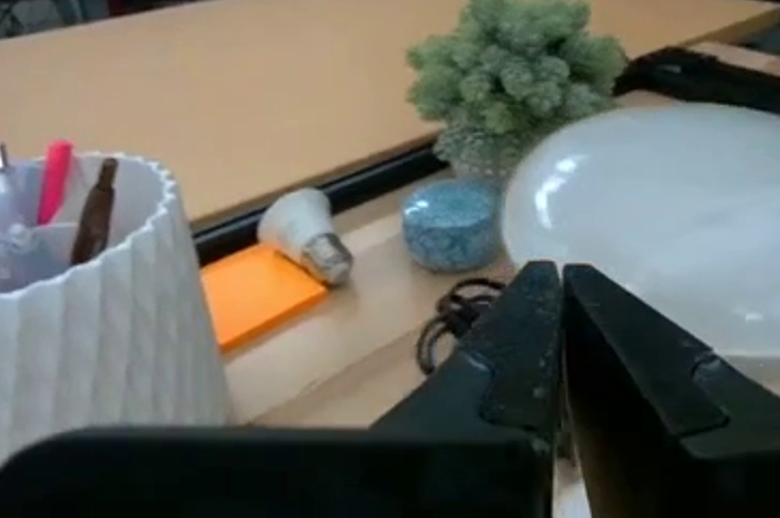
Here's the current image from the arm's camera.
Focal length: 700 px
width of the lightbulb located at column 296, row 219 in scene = 0.038 m
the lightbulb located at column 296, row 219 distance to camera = 0.426 m
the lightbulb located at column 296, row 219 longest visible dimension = 0.060 m
